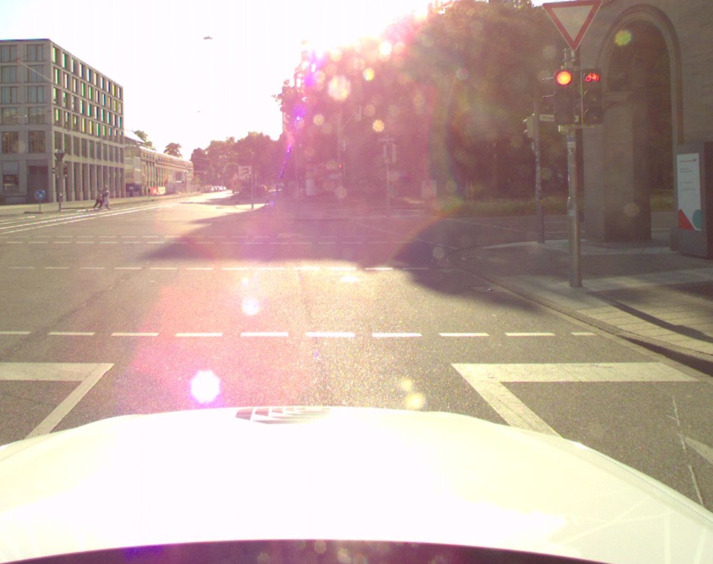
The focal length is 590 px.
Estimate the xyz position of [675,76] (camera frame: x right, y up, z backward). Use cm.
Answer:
(584, 383, -1142)

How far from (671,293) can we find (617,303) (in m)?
0.90

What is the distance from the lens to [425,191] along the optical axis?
47381mm

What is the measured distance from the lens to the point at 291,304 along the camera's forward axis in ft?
25.7

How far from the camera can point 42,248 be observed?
14.2 metres

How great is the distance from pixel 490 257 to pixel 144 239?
9839 millimetres

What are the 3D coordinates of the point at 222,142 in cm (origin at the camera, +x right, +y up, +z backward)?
(-1837, 1829, -7548)

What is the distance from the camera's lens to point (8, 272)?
33.0 ft

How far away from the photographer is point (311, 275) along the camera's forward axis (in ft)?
34.2

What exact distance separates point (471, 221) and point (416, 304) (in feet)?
50.3

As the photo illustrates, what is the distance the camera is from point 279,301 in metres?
8.14

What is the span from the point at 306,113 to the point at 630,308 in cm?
4320

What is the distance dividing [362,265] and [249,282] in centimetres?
282

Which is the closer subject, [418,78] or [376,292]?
[376,292]

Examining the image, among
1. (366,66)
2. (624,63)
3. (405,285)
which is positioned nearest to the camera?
(405,285)

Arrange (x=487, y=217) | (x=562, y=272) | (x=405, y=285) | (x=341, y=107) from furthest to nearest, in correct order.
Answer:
(x=341, y=107), (x=487, y=217), (x=562, y=272), (x=405, y=285)

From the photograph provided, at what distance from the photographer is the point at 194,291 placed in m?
8.73

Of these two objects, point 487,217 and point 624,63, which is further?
point 487,217

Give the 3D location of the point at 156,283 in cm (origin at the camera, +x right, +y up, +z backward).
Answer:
(-330, -4, -930)

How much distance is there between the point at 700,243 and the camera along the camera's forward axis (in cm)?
1091

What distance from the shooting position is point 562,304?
8.18m

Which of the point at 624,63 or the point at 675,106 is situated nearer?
the point at 675,106

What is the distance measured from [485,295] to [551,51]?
3932 centimetres
